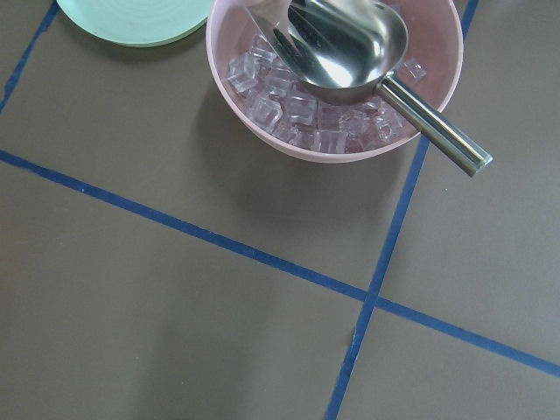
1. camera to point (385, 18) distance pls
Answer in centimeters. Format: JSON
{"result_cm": 31.1}
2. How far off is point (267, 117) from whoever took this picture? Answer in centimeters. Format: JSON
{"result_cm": 34.3}
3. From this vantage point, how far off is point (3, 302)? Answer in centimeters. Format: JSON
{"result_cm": 36.1}
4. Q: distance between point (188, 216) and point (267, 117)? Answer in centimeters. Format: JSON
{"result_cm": 11.9}
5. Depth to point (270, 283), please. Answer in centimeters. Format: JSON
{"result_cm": 37.1}
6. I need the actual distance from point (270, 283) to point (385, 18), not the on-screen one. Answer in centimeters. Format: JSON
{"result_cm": 24.0}
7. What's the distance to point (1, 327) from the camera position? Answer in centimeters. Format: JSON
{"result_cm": 35.7}
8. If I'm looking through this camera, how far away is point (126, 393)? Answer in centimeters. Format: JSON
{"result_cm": 35.1}
